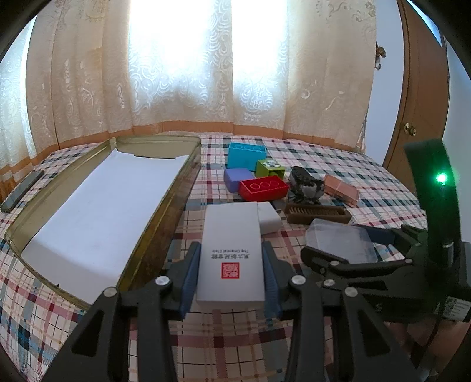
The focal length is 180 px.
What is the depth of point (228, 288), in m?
0.096
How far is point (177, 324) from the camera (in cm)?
10.9
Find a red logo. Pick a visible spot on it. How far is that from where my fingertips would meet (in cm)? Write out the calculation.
Where the fingertips would meet: pixel (230, 247), depth ≈ 13.1 cm
Red logo: pixel (229, 271), depth ≈ 10.3 cm
Ahead = object depth - fingertip depth = 10.3 - 13.1 = -2.8 cm
Right of the fingertips ≈ 0.0 cm
Down from the fingertips ≈ 0.8 cm
Total distance = √(ahead² + right² + down²) = √((-2.8)² + 0.0² + 0.8²) = 2.9 cm
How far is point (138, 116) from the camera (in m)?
0.394
